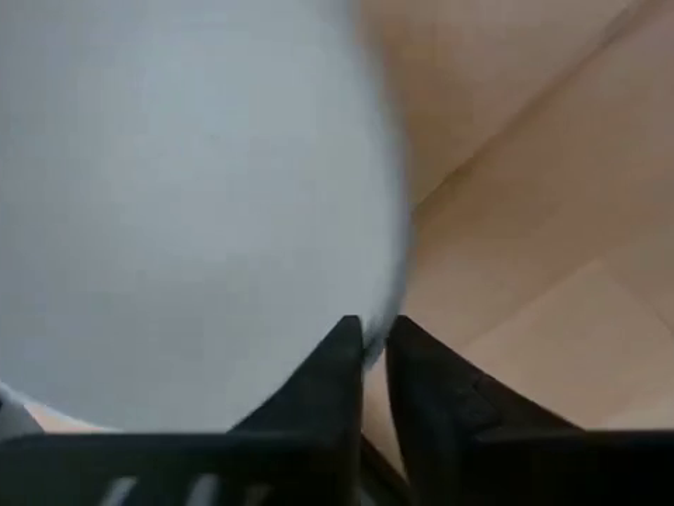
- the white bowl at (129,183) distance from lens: 163 millimeters.
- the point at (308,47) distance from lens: 131 millimeters.
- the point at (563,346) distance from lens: 143 millimeters.
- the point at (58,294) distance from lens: 163 millimeters.
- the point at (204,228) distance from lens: 165 millimeters.
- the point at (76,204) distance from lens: 163 millimeters.
